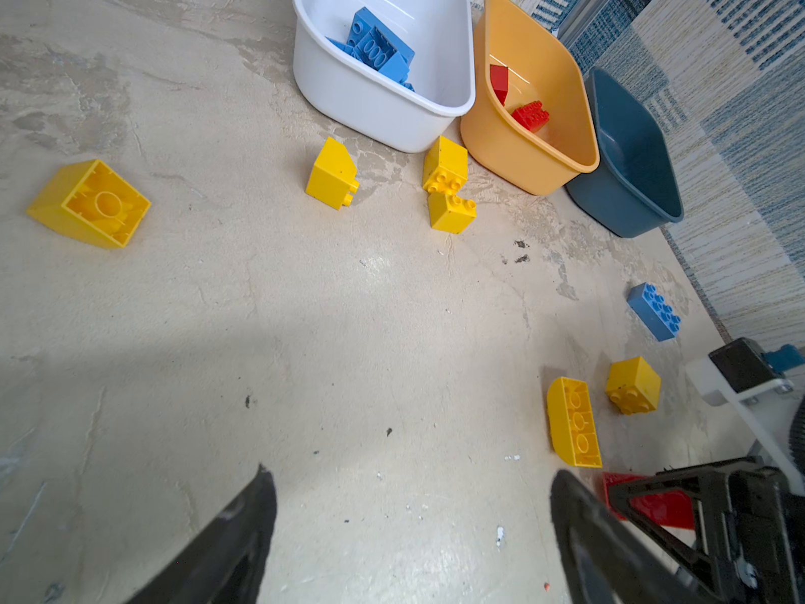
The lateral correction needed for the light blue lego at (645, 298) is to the right.
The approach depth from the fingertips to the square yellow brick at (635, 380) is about nineteen centimetres.
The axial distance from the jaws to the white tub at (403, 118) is twenty-six centimetres.
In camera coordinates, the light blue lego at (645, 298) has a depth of forty-one centimetres.
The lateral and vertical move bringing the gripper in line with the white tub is zero centimetres to the left and eight centimetres up.
